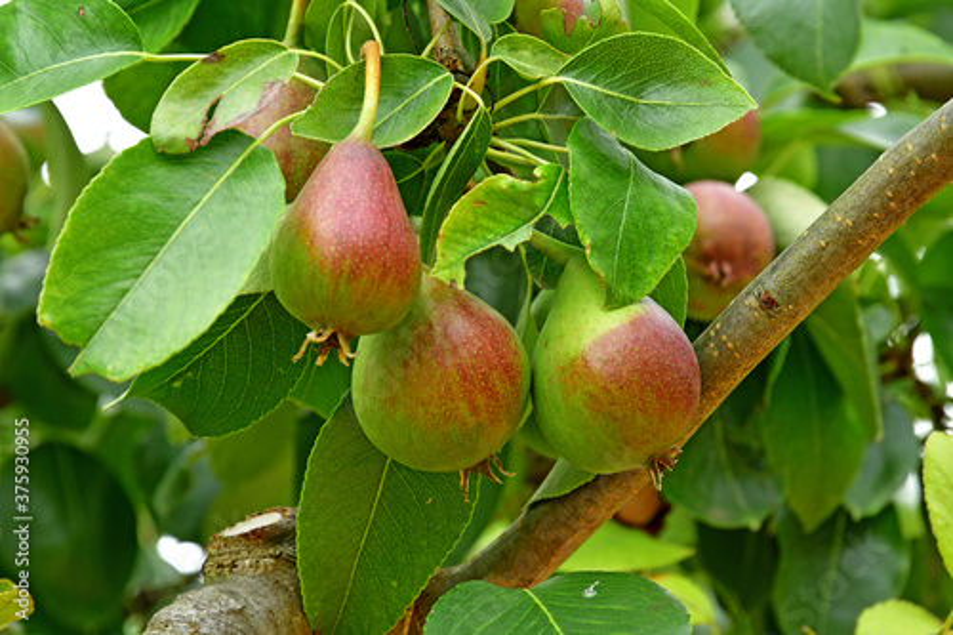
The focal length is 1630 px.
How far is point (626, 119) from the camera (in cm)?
54.8
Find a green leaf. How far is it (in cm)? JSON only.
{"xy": [561, 607], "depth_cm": 54.6}
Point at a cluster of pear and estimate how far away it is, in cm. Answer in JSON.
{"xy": [467, 344], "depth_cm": 52.5}
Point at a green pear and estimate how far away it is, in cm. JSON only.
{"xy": [612, 378], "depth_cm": 52.3}
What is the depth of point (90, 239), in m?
0.490
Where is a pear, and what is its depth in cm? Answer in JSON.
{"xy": [349, 241], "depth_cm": 48.4}
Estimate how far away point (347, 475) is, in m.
0.592
